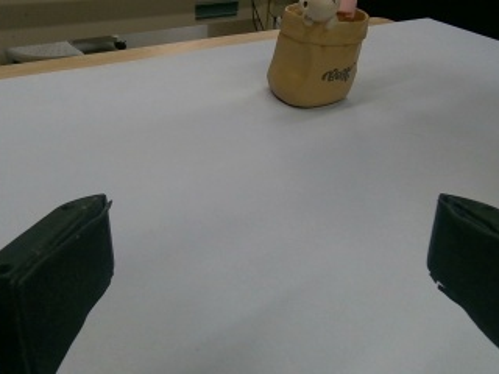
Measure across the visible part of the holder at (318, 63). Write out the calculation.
True size ≈ 7.4 cm
Opposite edges: (277, 45), (356, 65)
Apparent size = √((356 - 277)² + (65 - 45)²) = 81 px
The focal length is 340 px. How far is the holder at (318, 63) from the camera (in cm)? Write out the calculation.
Distance = focal length × true size / apparent size = 340 × 7.4 / 81 = 31.1 cm
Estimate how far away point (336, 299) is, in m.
0.17
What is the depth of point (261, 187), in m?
0.23
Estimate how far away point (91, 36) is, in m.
1.33
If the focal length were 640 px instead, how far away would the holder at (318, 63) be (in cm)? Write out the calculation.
Distance = focal length × true size / apparent size = 640 × 7.4 / 81 = 58.5 cm
